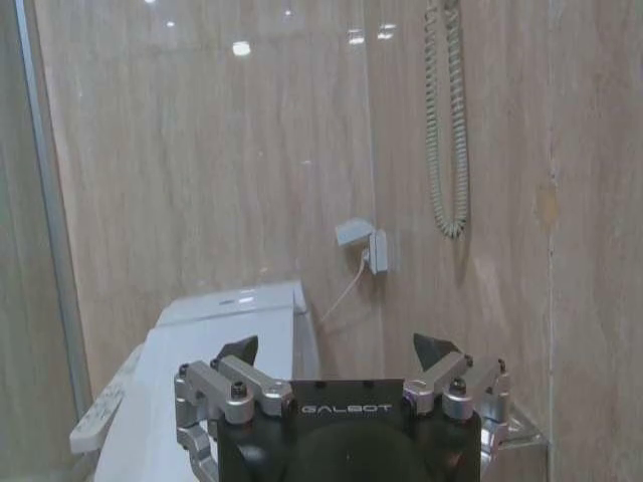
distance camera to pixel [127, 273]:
100.6 centimetres
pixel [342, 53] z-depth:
99.3 centimetres
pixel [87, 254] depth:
100.0 centimetres
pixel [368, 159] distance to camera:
102.0 centimetres
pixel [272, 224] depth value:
102.5 centimetres
